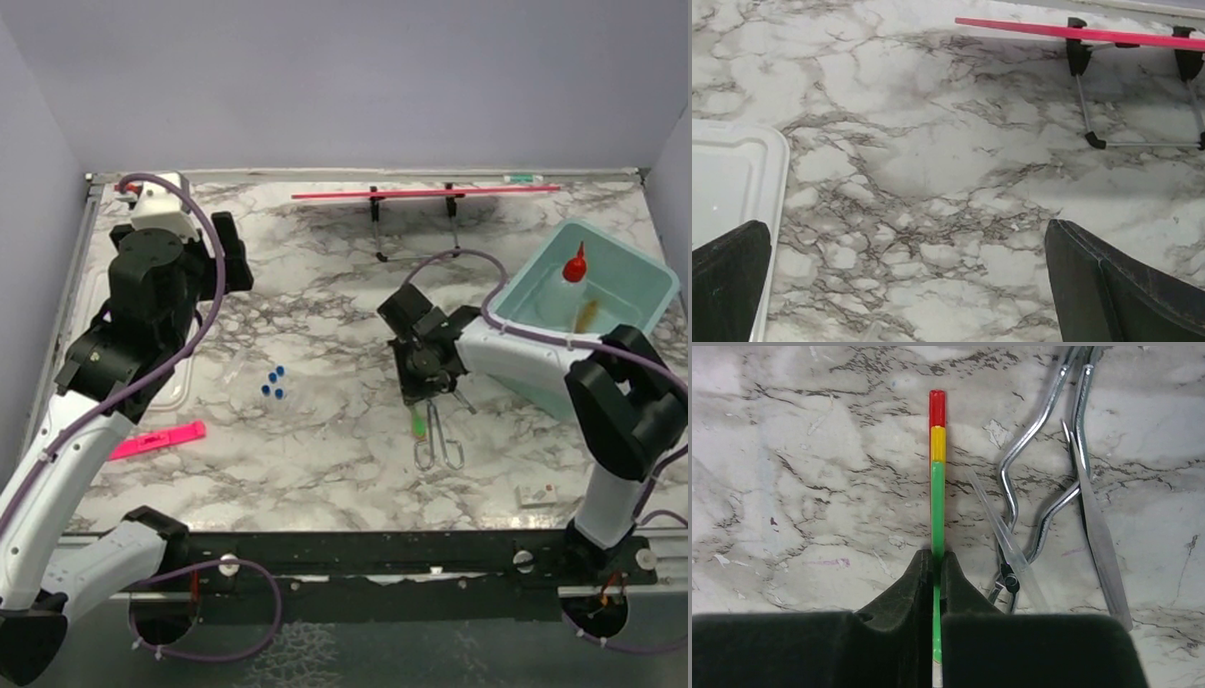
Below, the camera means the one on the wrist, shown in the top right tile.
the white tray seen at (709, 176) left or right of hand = left
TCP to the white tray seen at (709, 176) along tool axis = 208 mm
